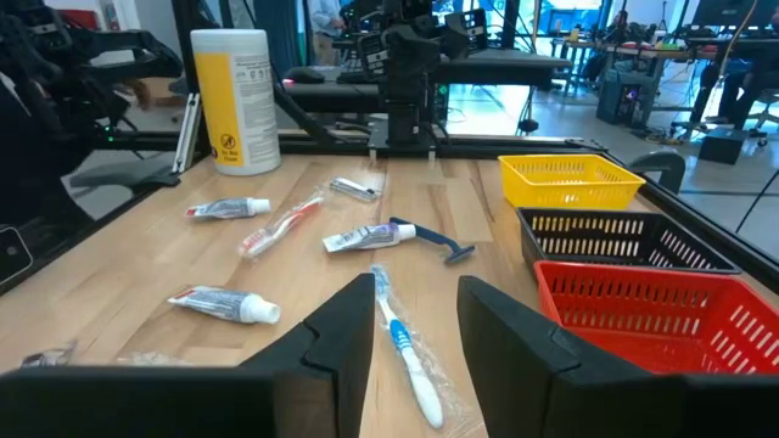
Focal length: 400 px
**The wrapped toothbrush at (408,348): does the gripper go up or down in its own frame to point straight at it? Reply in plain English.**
Move the gripper down.

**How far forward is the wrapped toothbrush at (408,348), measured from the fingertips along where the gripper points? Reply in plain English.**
About 0.146 m.

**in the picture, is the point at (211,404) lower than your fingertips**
Yes.

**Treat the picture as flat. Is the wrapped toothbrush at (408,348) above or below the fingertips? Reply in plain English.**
In the picture, the wrapped toothbrush at (408,348) is below the fingertips.

